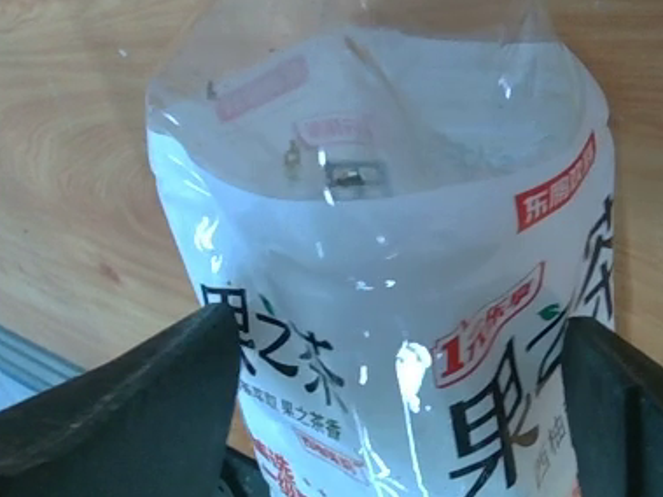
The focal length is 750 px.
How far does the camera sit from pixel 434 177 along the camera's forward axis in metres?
0.108

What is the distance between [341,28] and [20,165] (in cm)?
31.5

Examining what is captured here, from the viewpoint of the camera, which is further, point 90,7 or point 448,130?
point 90,7

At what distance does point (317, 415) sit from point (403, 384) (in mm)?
23

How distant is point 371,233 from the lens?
111 millimetres

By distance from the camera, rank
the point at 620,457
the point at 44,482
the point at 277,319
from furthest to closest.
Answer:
the point at 277,319 → the point at 620,457 → the point at 44,482

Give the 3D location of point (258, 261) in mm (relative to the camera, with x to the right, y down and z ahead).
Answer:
(-12, 2, 127)

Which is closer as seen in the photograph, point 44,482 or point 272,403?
point 44,482

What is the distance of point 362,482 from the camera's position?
142 millimetres

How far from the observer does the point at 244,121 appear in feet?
0.409

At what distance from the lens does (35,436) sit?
0.087 metres

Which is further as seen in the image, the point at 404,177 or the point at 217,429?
the point at 217,429

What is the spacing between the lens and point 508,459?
0.132 m

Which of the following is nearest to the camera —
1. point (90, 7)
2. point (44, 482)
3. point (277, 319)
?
point (44, 482)

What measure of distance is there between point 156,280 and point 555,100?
280mm

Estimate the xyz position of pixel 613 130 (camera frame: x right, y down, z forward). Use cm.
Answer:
(5.9, -2.5, 15.1)

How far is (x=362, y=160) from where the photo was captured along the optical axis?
11.2 centimetres

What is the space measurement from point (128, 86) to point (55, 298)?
25.1 cm

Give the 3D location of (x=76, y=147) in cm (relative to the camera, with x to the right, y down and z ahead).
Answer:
(-10.8, -4.3, 33.7)

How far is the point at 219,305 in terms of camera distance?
14.5 centimetres

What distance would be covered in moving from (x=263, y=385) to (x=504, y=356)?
1.98 inches

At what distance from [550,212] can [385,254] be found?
0.026 metres

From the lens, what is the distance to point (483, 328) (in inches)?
4.62
